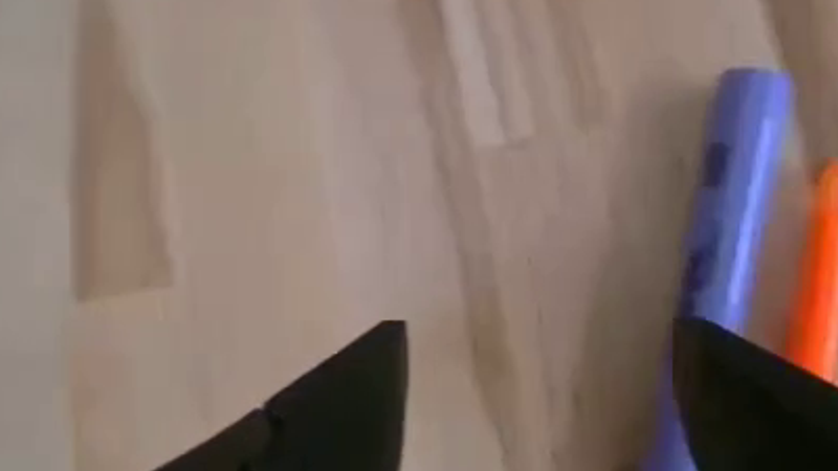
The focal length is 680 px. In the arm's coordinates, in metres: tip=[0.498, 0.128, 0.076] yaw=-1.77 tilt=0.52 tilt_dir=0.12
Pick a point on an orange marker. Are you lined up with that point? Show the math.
Orange marker: at (820, 271)
Where the gripper would land: (573, 335)
Gap right in the picture: about 0.063 m
Gap up in the picture: about 0.018 m
Picture right, in the arm's axes = (cos(yaw), sin(yaw)) = (cos(-1.77), sin(-1.77)) = (-0.198, -0.980)
Picture up, in the arm's axes = (-sin(yaw), cos(yaw)) = (0.980, -0.198)
Move = gap right * picture right + gap up * picture up = 0.063 * (-0.198, -0.980) + 0.018 * (0.980, -0.198) = (0.005, -0.065) m
Goal = tip + move = (0.498, 0.128) + (0.005, -0.065) = (0.503, 0.063) m
Length of the move = sqrt(0.005^2 + (-0.065)^2) = 0.065 m
Lined up (within 0.02 m)? 0.065 >= 0.02, so no
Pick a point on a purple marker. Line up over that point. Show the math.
Purple marker: at (704, 279)
Where the gripper would land: (573, 335)
Gap right in the picture: about 0.033 m
Gap up in the picture: about 0.015 m
Picture right, in the arm's axes = (cos(yaw), sin(yaw)) = (cos(-1.77), sin(-1.77)) = (-0.198, -0.980)
Picture up, in the arm's axes = (-sin(yaw), cos(yaw)) = (0.980, -0.198)
Move = gap right * picture right + gap up * picture up = 0.033 * (-0.198, -0.980) + 0.015 * (0.980, -0.198) = (0.008, -0.035) m
Goal = tip + move = (0.498, 0.128) + (0.008, -0.035) = (0.506, 0.093) m
Length of the move = sqrt(0.008^2 + (-0.035)^2) = 0.036 m
Lined up to begin with (within 0.02 m)? 0.036 >= 0.02, so no
